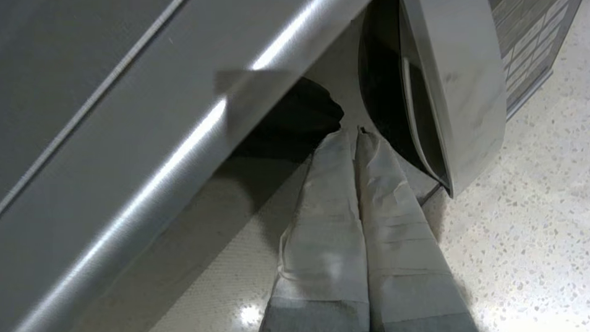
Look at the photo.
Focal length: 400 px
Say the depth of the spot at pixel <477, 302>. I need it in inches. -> 11 in.
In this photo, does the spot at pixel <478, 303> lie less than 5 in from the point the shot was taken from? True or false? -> False
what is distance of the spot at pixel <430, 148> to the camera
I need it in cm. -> Estimated at 15 cm.
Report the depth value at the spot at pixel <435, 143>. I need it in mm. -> That's 146 mm.
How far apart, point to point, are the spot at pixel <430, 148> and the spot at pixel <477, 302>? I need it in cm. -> Somewhere around 19 cm.
